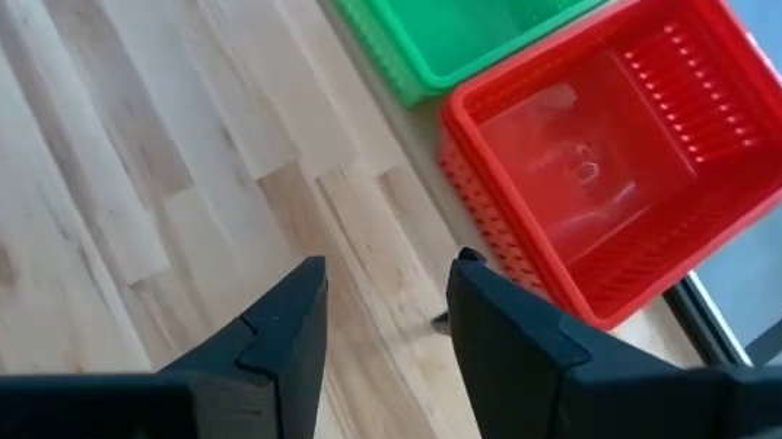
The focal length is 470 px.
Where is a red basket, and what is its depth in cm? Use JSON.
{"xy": [623, 142], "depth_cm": 26.8}
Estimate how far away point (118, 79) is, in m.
0.395
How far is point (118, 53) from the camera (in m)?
0.400
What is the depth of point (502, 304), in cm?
8.0
